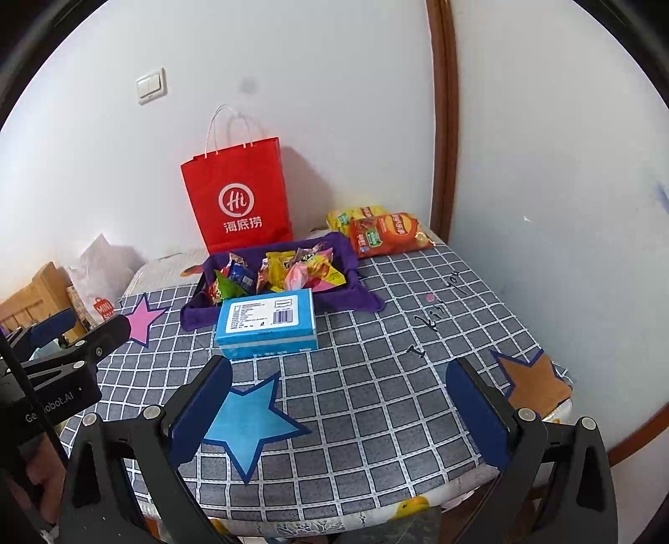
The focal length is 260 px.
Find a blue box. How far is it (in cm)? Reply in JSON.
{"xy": [265, 324], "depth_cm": 36.4}
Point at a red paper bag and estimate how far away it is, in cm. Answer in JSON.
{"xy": [238, 201], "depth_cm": 53.3}
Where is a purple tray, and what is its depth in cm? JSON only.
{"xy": [363, 293], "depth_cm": 44.9}
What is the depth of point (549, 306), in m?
0.423
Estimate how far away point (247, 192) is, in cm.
52.6
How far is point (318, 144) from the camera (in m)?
0.606
